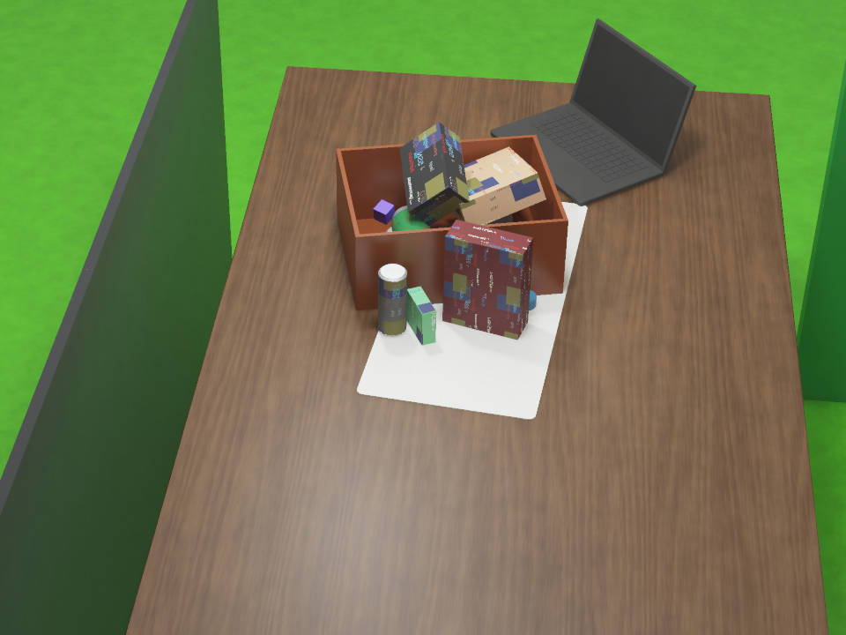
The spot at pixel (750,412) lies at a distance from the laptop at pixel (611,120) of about 0.93 m.
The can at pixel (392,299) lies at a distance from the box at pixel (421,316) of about 0.06 m.
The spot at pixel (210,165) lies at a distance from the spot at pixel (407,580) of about 1.52 m.
